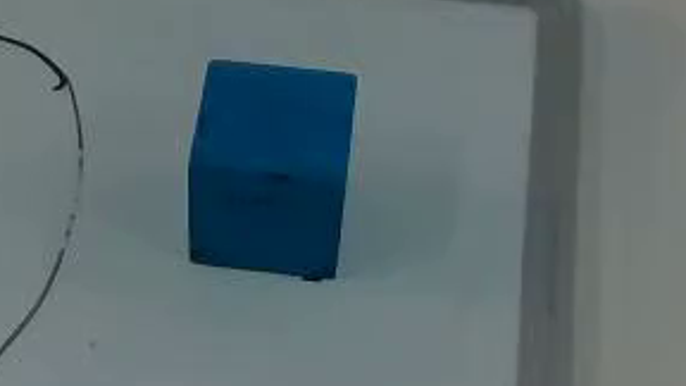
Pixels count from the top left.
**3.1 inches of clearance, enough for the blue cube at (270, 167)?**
yes

